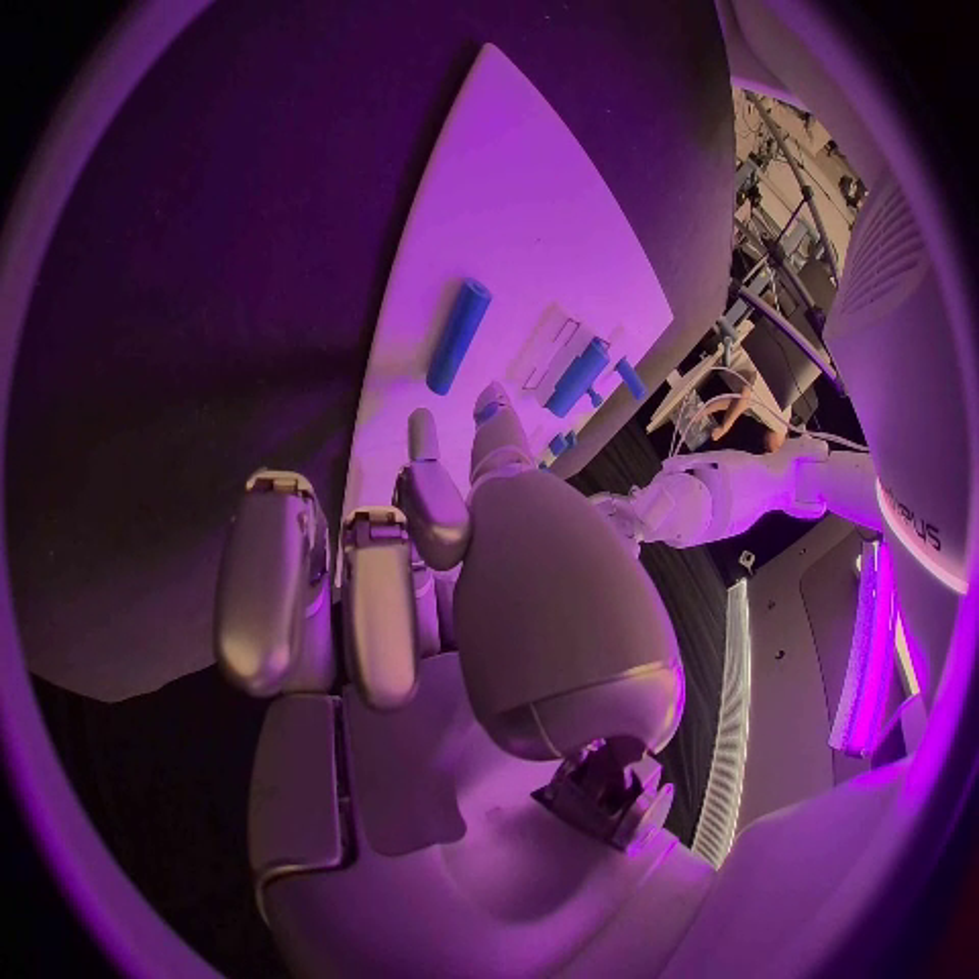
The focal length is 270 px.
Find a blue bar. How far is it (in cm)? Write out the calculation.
Pixel: (457, 337)
Endpoints: (433, 392), (479, 283)
Size in the image = √((479 - 433)² + (392 - 283)²) = 118 px
True size ≈ 5.0 cm
Distance = focal length × true size / size in the image = 270 × 5.0 / 118 = 11.4 cm
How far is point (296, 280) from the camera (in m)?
0.074
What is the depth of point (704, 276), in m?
0.261
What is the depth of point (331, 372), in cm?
11.2
